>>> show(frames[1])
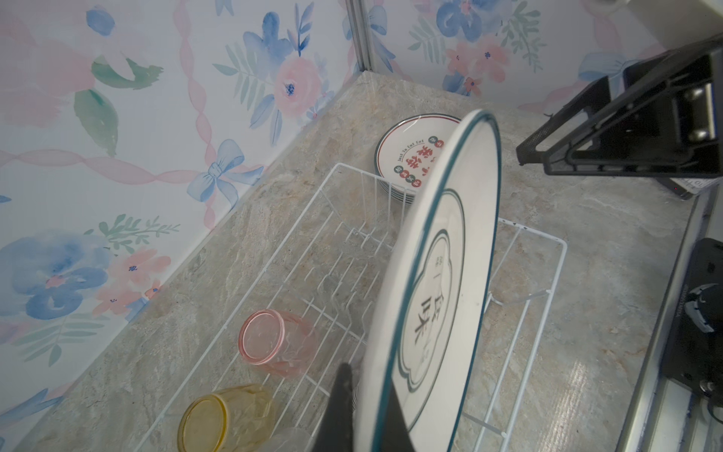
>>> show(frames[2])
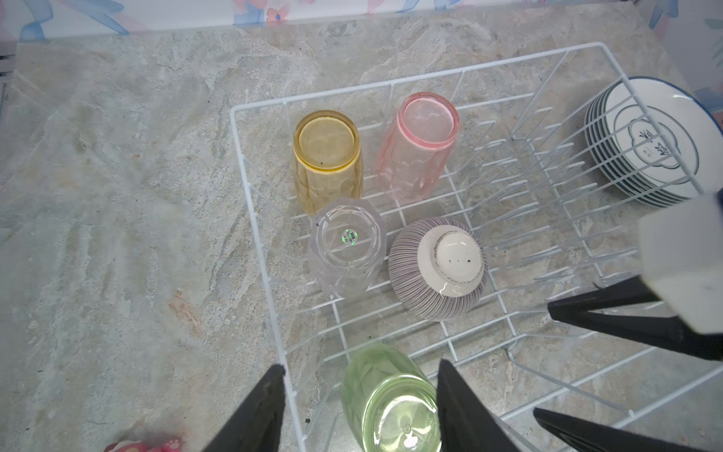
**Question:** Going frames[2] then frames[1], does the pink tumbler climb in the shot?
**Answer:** no

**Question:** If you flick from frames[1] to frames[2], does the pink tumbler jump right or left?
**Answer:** right

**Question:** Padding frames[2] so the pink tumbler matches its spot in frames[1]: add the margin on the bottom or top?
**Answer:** top

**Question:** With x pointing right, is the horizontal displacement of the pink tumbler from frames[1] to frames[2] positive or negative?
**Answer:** positive

